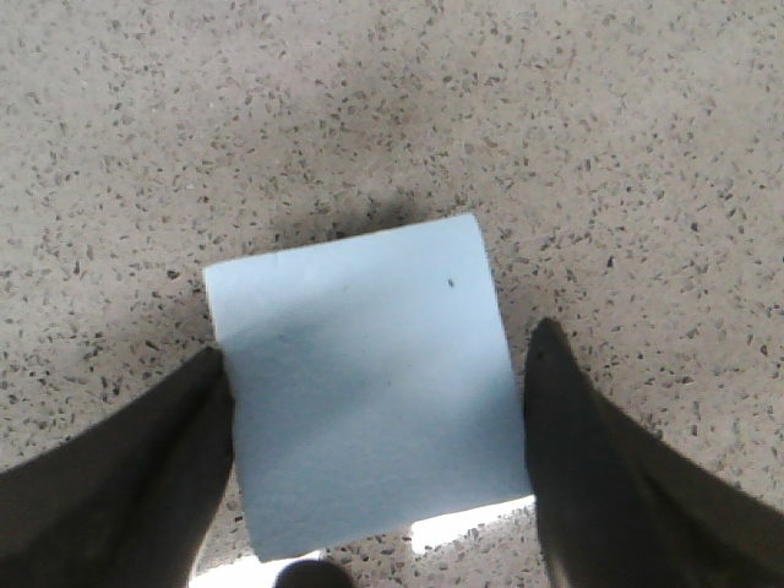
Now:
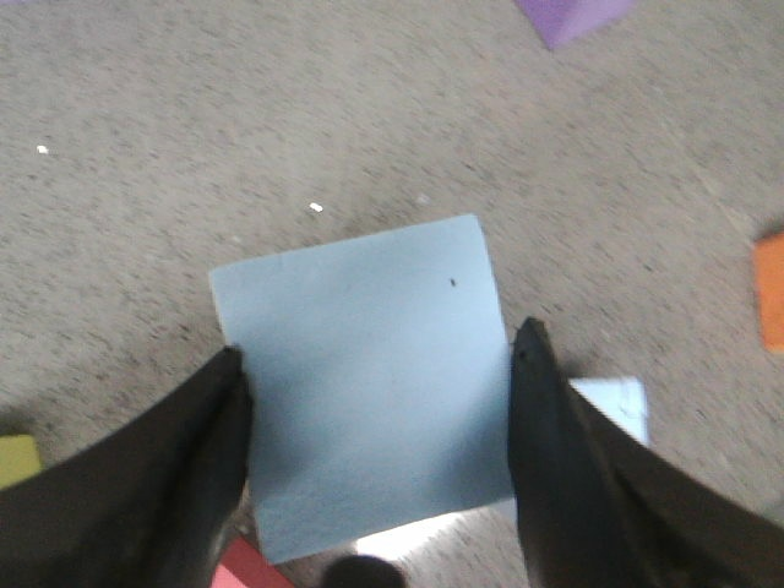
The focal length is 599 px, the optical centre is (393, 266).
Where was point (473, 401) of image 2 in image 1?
moved
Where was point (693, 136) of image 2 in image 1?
out of view
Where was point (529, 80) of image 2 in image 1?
out of view
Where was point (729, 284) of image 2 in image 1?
out of view
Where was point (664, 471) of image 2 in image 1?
on the gripper
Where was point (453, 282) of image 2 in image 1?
moved
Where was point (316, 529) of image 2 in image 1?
moved
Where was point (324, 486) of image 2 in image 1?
moved
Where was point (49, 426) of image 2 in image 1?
out of view
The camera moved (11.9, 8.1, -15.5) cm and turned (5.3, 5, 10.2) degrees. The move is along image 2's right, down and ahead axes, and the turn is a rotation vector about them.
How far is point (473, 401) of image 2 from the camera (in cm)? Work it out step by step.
Same point in image 1: it moved, so can't triangulate
Depth ≈ 12.0 cm
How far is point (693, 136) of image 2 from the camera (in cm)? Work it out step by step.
Same point in image 1: out of view, so can't triangulate
Depth ≈ 37.3 cm
